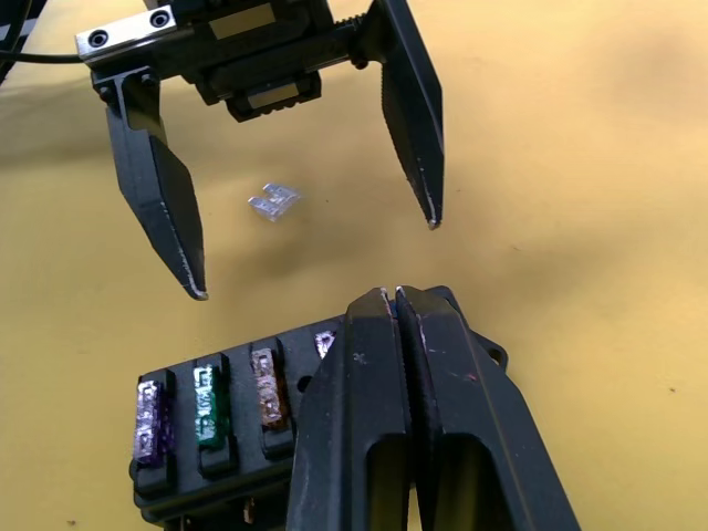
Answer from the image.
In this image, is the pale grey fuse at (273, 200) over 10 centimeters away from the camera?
yes
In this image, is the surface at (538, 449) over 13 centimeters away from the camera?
no
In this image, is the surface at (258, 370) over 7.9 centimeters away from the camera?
yes
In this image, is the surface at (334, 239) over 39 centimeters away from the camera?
no
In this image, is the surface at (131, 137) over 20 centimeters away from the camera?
no
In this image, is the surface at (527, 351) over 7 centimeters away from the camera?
yes
